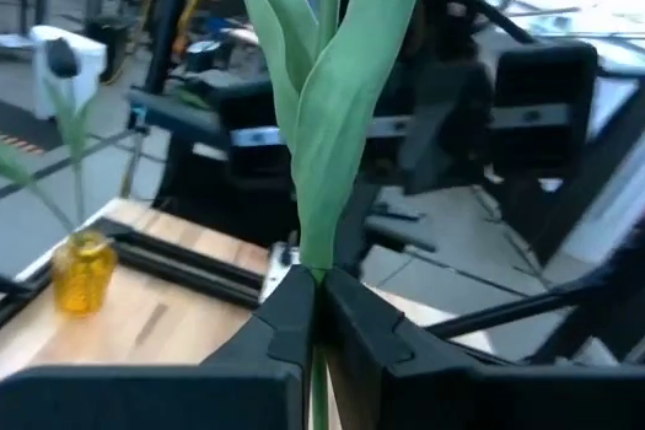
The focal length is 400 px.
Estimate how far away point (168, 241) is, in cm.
66.9
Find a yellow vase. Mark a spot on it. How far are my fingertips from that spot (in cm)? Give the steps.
Where the fingertips would meet: pixel (318, 282), depth ≈ 11.0 cm
Yellow vase: pixel (85, 257), depth ≈ 48.3 cm
Forward = object depth - fingertip depth = 48.3 - 11.0 = 37.3 cm
Right of the fingertips ≈ -24.9 cm
Down from the fingertips ≈ 3.6 cm
Distance = √(forward² + right² + down²) = √(37.3² + (-24.9)² + 3.6²) = 45.0 cm
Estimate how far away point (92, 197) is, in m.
2.21
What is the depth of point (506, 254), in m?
3.47
